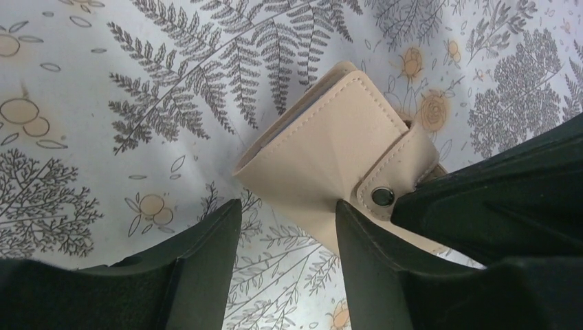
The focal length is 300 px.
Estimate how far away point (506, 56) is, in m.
0.247
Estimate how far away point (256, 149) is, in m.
0.141
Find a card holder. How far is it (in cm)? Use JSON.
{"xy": [323, 151], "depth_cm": 12.6}
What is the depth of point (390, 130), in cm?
12.5
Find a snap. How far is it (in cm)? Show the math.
Position in the image: (383, 196)
Opposite edges: (371, 197), (394, 197)
Size in pixels = 394 - 371 = 23 px
Real size: about 1.0 cm
Distance from the camera = focal length * real size / size in pixels = 300 * 1.0 / 23 = 13.0 cm
